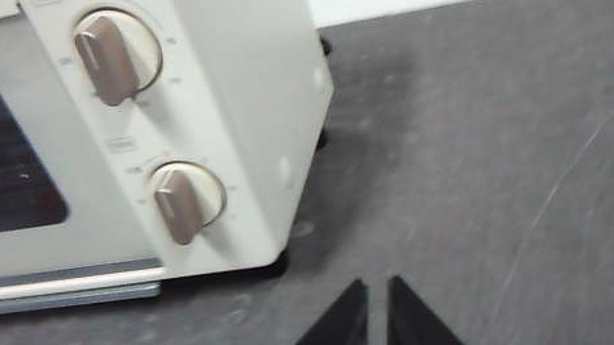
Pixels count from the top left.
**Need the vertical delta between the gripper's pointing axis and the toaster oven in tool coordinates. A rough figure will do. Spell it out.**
Up one centimetre.

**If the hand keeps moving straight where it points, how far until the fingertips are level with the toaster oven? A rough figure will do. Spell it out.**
Fourteen centimetres.

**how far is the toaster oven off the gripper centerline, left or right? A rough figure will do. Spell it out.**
Left ten centimetres.

